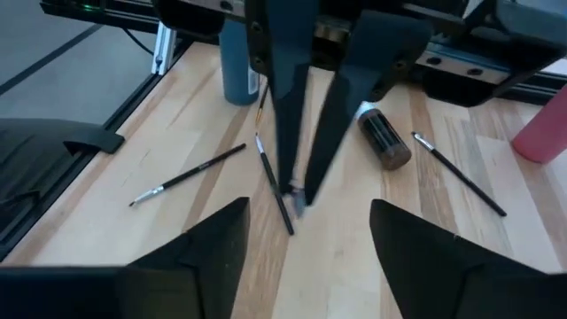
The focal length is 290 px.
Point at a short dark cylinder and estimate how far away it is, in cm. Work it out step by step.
Pixel: (384, 141)
Endpoints: (373, 147), (395, 130)
Apparent span = √((395 − 373)² + (147 − 130)²) = 28 px
True span ≈ 3.2 cm
Distance from the camera = focal length × true span / apparent span = 290 × 3.2 / 28 = 33.1 cm
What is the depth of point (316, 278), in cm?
25.3
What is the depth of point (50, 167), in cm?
30.8
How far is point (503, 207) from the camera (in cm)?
31.8
